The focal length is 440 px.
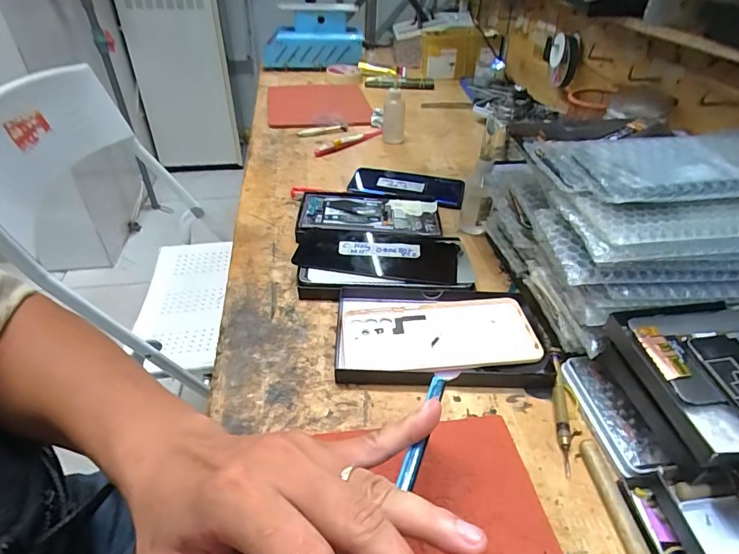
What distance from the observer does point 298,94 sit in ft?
2.990

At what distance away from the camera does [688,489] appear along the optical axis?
0.868ft

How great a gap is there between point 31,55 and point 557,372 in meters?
1.340

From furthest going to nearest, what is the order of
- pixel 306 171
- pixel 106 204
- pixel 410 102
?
pixel 106 204, pixel 410 102, pixel 306 171

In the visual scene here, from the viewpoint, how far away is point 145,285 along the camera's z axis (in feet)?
4.641

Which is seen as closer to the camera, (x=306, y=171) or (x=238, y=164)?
(x=306, y=171)

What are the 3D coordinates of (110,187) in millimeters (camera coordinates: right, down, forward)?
(-915, -316, 1559)

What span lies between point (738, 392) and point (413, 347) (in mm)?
216

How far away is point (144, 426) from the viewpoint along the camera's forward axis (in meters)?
0.242

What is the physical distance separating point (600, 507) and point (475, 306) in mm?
181

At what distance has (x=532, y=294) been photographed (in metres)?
0.400

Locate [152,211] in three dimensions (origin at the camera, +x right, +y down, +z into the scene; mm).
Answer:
(-836, -251, 1699)

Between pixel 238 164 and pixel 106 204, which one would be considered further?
pixel 238 164

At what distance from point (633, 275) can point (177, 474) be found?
0.311 m

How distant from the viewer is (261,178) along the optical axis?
0.611m

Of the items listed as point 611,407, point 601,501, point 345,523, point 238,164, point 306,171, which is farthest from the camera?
point 238,164

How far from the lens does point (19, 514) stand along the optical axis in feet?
0.896

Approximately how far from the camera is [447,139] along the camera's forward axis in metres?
0.749

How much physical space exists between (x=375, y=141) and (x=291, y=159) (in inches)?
5.43

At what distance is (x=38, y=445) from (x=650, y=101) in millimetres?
700

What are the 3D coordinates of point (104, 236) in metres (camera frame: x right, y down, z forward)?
(-0.880, -0.134, 1.466)

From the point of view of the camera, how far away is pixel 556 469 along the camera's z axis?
0.301 metres

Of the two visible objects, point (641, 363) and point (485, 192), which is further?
point (485, 192)
